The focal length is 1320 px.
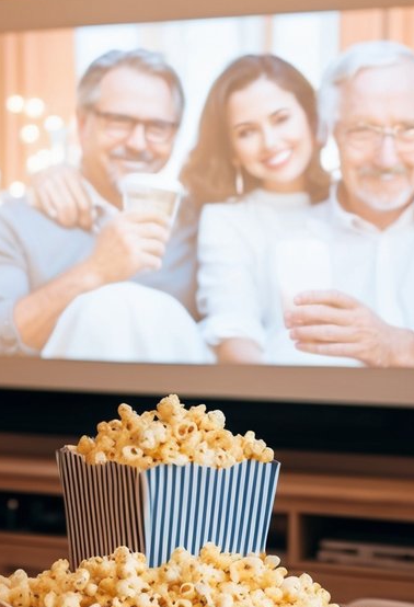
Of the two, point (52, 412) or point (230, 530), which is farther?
point (52, 412)

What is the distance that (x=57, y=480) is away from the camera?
4613mm

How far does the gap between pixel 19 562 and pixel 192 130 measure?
5.53ft

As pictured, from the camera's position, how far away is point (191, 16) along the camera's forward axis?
4.87 meters

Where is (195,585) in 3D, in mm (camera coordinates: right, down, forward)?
(-10, 246, 1167)

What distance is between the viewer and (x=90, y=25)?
5.03 metres

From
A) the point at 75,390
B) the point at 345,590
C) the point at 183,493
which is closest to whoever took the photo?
the point at 183,493

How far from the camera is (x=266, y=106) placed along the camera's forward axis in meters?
4.77

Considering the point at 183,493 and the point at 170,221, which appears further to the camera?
the point at 170,221

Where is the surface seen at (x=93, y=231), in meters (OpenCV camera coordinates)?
(-0.43, -0.27, 5.02)

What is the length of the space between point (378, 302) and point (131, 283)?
3.10 feet

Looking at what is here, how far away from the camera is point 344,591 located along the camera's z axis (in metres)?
4.29

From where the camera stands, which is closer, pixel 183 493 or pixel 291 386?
pixel 183 493

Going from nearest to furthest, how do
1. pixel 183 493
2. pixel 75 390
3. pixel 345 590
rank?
pixel 183 493 < pixel 345 590 < pixel 75 390

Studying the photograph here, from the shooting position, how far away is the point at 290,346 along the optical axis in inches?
187

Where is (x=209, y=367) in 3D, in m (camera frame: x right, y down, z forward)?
(0.01, 0.23, 4.88)

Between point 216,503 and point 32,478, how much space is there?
3.54m

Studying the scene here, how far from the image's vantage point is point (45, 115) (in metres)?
5.11

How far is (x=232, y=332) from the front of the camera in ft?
15.9

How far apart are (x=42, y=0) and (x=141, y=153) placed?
2.48 feet

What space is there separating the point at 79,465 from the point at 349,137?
349 centimetres

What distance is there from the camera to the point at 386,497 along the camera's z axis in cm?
427

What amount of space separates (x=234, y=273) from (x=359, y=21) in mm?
997
